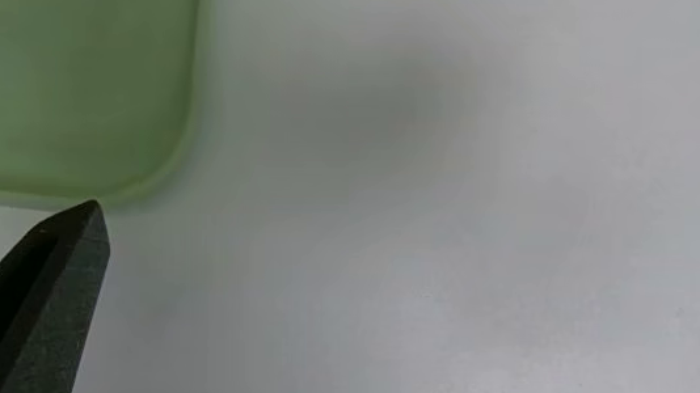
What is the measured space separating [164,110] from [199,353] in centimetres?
7.6

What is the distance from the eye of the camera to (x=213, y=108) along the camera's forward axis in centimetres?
26.4

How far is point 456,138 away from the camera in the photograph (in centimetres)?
26.2

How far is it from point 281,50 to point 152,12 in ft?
0.132

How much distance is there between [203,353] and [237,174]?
0.186ft

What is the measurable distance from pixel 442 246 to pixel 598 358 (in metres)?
0.060

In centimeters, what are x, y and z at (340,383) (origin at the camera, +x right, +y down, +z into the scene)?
(-0.3, 5.9, 26.3)

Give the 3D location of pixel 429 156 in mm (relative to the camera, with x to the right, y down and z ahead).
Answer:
(24, -12, 262)

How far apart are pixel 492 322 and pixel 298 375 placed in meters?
0.063

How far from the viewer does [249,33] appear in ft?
0.864

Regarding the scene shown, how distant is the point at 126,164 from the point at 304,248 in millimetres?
60

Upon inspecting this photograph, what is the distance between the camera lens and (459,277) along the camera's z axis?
0.262 m

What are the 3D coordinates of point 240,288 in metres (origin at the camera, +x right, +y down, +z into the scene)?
(-0.034, 0.029, 0.263)

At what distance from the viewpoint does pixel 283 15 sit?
26.3 cm

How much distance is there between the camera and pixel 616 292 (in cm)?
26.1

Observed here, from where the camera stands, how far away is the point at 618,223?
0.261 m

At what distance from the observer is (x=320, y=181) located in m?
0.263

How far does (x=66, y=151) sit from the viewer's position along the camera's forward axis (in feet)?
0.864
